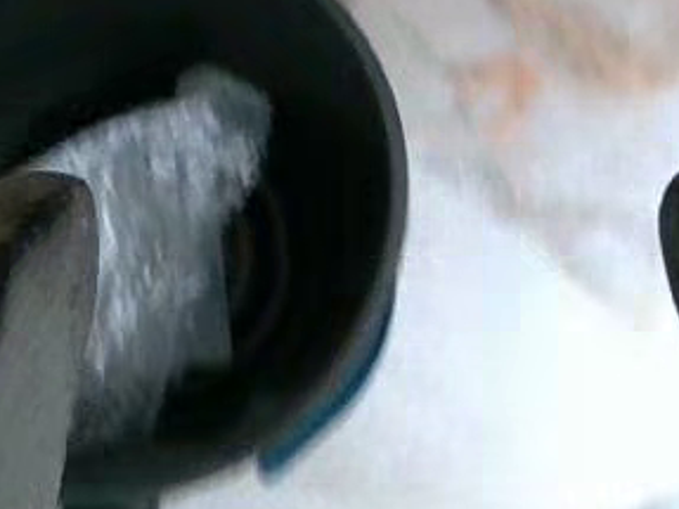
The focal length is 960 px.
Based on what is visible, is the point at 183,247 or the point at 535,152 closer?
the point at 183,247

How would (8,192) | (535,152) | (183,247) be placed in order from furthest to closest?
(535,152), (183,247), (8,192)

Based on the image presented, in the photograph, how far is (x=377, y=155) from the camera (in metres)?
0.477

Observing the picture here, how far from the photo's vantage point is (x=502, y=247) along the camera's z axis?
29.65 inches

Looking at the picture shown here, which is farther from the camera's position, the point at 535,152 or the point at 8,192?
the point at 535,152

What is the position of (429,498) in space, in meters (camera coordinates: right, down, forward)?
(0.063, 0.174, 0.725)

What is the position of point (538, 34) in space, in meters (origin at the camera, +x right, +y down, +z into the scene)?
(0.162, -0.179, 0.780)

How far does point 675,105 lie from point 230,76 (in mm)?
392

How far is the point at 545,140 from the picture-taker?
0.767 m

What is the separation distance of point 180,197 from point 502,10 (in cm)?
37.8

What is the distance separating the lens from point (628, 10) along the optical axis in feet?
2.593

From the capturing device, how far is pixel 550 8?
78.4 centimetres

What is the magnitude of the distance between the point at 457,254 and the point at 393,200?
0.976 ft

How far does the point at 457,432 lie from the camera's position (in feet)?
2.405

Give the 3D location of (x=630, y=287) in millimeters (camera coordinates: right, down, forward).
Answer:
(220, 23, 758)

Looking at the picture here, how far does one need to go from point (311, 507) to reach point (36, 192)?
65.5 cm

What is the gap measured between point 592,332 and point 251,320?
0.259 m

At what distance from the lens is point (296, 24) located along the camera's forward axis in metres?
0.502

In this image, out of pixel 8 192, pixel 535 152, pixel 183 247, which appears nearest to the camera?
pixel 8 192

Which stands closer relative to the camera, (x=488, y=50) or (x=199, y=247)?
(x=199, y=247)

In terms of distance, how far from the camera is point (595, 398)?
2.446 ft

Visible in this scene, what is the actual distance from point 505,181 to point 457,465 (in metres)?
0.216

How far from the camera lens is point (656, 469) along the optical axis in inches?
29.29
